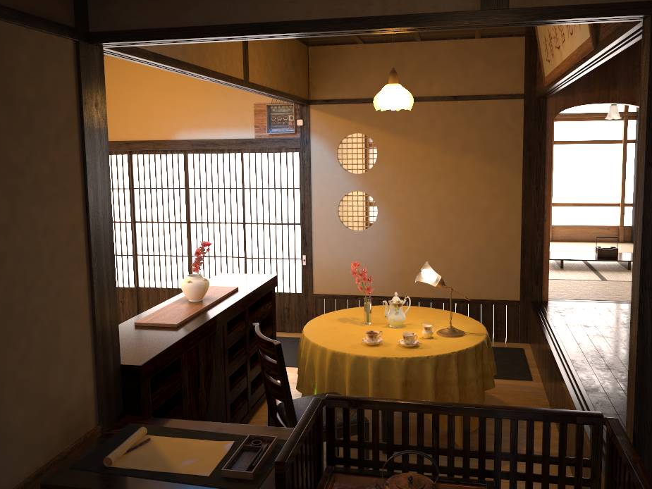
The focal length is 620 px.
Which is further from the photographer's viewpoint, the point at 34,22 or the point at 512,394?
the point at 512,394

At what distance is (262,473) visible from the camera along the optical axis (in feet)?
7.73

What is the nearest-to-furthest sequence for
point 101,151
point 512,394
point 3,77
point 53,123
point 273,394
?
point 3,77 → point 53,123 → point 101,151 → point 273,394 → point 512,394

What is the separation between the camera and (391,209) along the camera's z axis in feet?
21.1

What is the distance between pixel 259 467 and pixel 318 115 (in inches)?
182

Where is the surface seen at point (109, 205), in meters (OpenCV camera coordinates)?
(-0.99, -0.18, 2.88)

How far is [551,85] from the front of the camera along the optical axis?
480 centimetres

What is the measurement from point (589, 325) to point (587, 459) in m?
3.15

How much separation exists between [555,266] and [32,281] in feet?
22.8

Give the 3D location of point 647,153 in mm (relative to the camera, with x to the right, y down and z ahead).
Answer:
(1188, -334, 2273)

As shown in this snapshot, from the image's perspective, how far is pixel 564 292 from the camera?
657 centimetres

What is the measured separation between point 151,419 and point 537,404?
3.16m

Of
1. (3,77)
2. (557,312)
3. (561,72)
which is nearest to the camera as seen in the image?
(3,77)

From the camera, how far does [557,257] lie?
26.2 feet

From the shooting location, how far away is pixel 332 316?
4.86 m

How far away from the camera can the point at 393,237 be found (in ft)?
21.2

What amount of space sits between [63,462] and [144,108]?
495 cm

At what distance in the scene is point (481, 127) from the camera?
6.11 m

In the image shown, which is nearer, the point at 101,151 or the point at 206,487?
the point at 206,487

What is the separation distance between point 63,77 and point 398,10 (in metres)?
1.38

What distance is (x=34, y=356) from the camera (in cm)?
244

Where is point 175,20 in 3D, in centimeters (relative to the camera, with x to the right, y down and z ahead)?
(-63, -94, 260)

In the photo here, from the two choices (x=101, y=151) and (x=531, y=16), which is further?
(x=101, y=151)
